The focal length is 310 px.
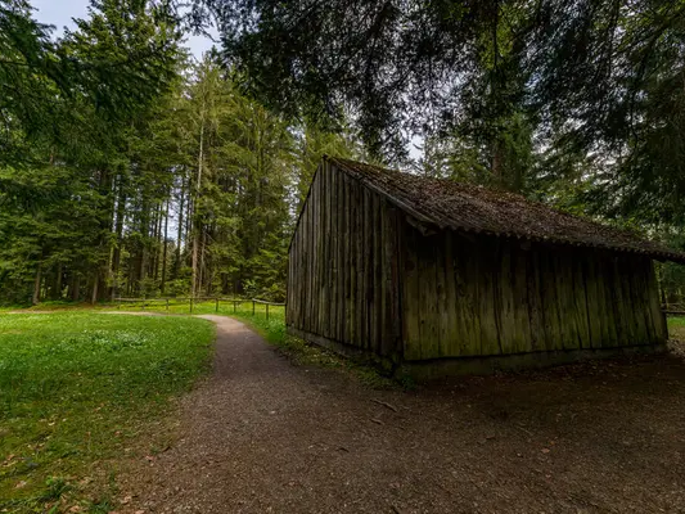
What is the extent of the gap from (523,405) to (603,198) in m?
5.30

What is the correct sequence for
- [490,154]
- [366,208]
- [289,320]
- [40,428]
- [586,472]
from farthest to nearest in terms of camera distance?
[490,154] > [289,320] > [366,208] > [40,428] > [586,472]

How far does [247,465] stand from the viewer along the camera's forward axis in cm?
316

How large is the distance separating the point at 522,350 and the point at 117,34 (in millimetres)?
9807

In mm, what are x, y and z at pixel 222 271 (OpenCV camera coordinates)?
(-9534, 1187, 25036)

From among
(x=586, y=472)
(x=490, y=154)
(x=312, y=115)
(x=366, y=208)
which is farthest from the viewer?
(x=490, y=154)

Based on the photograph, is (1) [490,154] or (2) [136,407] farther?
(1) [490,154]

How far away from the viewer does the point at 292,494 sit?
2.72m

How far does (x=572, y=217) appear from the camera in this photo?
993 cm

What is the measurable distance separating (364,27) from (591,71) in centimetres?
398

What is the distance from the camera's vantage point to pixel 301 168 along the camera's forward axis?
24.2 metres

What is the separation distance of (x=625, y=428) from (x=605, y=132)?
16.5 ft

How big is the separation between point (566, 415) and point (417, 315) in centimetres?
270

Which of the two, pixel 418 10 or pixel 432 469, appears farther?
pixel 418 10

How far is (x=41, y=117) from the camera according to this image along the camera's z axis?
17.6ft

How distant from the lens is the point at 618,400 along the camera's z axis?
5.22 m

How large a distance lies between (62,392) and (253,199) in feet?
77.2

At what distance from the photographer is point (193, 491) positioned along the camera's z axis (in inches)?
108

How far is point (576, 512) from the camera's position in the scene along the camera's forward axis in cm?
254

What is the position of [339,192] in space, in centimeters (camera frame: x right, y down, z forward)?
(-7, -183, 883)

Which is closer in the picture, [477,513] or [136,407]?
[477,513]

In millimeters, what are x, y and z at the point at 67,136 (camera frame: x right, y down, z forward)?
(-5072, -2214, 5819)

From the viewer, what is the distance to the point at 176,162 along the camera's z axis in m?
25.1
